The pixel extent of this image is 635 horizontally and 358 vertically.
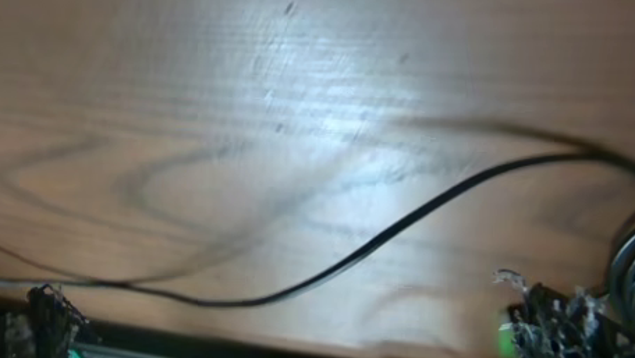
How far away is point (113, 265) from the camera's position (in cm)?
32.2

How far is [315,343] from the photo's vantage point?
34.5cm

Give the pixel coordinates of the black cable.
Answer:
(398, 229)

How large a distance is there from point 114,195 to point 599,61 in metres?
0.26

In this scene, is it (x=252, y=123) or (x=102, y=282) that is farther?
(x=102, y=282)

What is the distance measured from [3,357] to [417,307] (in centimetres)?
25.8

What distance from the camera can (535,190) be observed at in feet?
0.73

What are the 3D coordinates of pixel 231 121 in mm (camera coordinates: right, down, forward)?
(-43, -29, 223)

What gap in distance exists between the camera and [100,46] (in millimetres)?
205

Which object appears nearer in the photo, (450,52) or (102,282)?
(450,52)

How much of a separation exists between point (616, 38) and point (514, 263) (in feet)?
0.43

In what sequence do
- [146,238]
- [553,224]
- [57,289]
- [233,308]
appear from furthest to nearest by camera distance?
1. [57,289]
2. [233,308]
3. [146,238]
4. [553,224]

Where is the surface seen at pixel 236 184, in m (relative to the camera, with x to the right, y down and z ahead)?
(-0.046, 0.003, 0.250)

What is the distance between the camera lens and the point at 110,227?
293 mm

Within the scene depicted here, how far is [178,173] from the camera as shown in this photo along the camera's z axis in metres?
0.25

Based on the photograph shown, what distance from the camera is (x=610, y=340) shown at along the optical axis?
7.4 cm

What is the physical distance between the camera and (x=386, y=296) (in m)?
0.29

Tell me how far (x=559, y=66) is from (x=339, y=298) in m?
0.19
